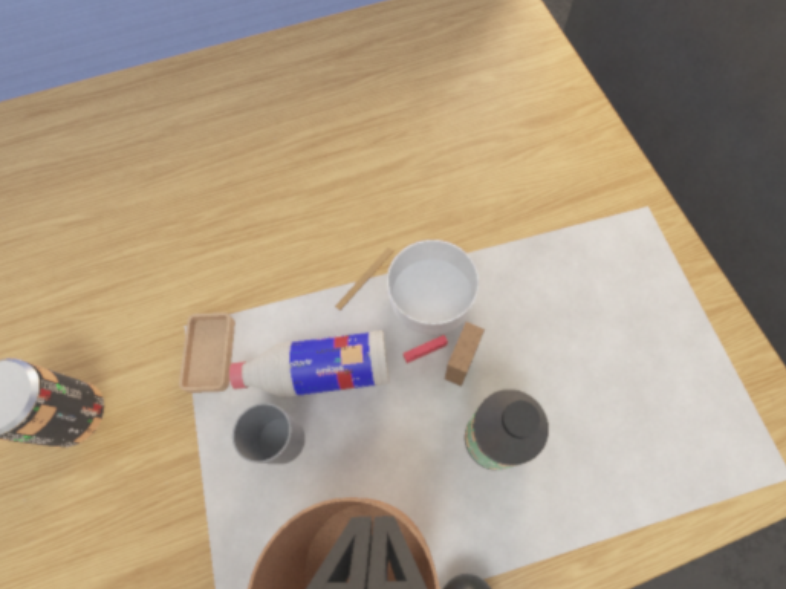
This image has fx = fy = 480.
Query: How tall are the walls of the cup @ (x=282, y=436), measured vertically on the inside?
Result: 7.0 cm
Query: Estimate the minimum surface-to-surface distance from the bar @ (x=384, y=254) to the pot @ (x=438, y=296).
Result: 2.5 cm
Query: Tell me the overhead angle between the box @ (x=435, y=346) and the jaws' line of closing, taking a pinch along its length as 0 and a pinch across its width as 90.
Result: 23°
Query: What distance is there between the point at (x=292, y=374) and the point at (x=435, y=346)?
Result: 16.2 cm
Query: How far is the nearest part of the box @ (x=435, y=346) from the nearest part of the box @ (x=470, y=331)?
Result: 1.2 cm
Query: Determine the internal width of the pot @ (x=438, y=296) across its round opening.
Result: 10.3 cm
